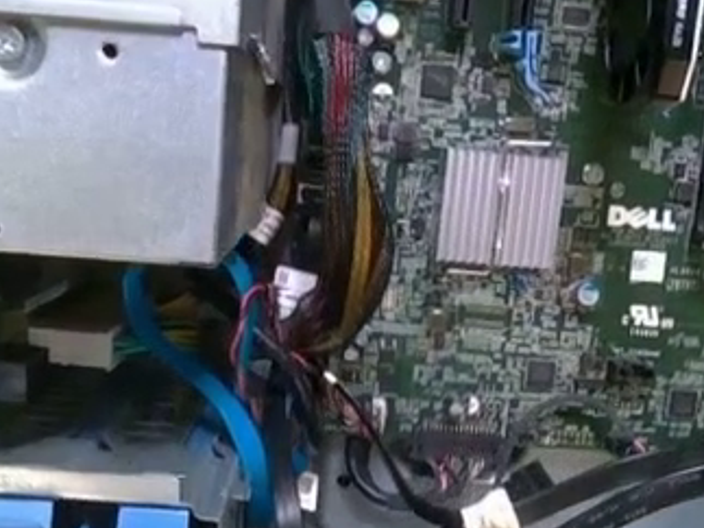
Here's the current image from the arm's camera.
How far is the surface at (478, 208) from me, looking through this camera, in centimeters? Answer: 31 cm
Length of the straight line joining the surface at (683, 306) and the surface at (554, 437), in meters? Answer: 0.07 m
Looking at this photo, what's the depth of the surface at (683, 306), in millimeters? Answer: 329 mm
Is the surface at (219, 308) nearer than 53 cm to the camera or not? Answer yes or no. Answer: Yes
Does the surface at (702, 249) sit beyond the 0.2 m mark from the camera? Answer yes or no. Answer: Yes
